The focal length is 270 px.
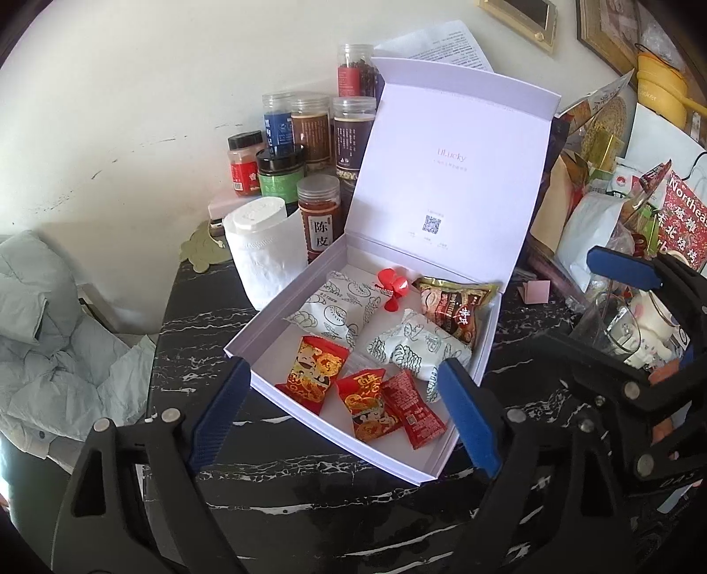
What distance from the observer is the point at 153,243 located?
508 mm

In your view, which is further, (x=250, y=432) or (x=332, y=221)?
(x=332, y=221)

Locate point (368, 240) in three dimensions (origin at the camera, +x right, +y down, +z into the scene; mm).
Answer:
(31, -56, 355)

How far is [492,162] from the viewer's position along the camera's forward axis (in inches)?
10.16

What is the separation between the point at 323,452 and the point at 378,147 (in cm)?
35.9

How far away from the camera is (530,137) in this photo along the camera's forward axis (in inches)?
8.96

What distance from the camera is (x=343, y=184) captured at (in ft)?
1.226

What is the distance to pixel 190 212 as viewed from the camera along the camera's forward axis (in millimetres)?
488

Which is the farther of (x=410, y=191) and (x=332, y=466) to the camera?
(x=410, y=191)

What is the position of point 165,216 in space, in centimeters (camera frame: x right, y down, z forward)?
(-38.4, -14.3, 47.6)

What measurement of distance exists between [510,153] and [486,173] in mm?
41

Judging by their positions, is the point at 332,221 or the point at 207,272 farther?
the point at 207,272

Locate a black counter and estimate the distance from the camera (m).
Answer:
[309, 499], 0.188 m

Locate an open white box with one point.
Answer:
[349, 435]

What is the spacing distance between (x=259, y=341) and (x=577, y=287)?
17.88 inches

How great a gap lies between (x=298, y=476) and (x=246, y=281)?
22.4 cm

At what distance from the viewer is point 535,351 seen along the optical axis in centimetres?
28.9

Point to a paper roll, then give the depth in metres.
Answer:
[265, 252], 0.275 metres

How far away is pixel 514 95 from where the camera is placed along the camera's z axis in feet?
0.666

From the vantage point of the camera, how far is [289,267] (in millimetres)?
305
